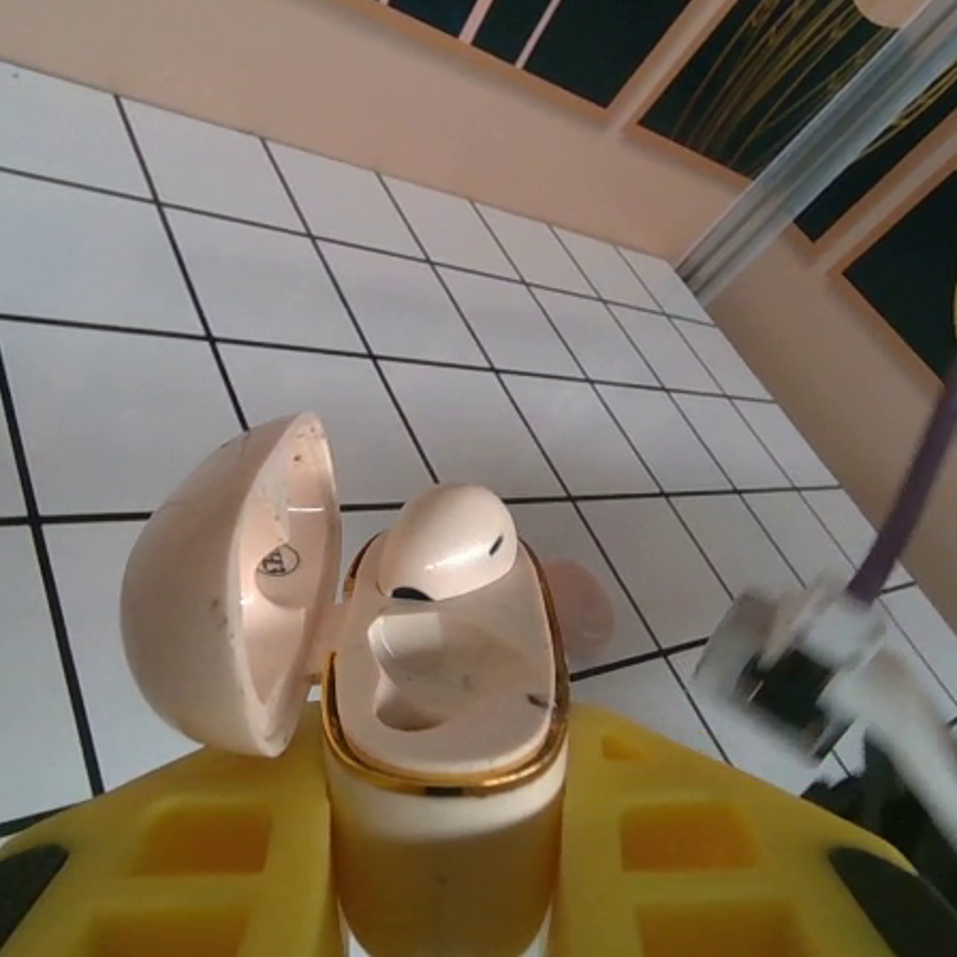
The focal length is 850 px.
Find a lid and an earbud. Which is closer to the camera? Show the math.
Lid: at (233, 571), depth: about 7.0 cm
Earbud: at (451, 541), depth: about 9.3 cm
Depths: 7.0 < 9.3
Answer: lid
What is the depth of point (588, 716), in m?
0.08
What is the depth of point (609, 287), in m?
0.75
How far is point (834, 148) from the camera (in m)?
0.81
